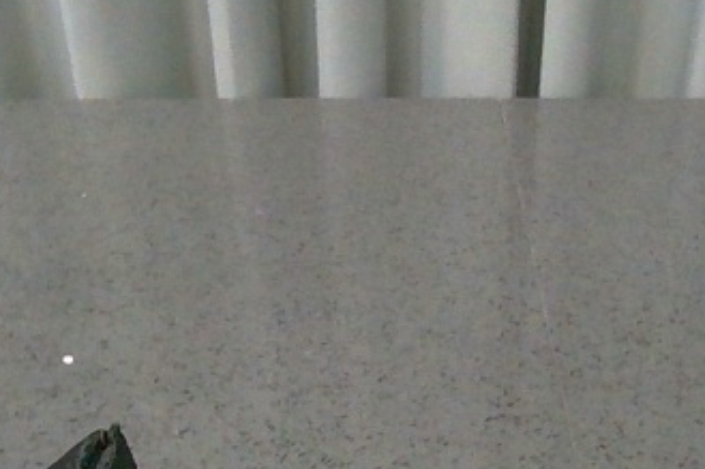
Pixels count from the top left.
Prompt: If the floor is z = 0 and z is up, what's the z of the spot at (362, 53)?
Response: ~3.0 centimeters

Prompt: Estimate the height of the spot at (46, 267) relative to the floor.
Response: ~0.0 centimeters

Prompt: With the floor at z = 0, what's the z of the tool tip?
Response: ~15.9 centimeters

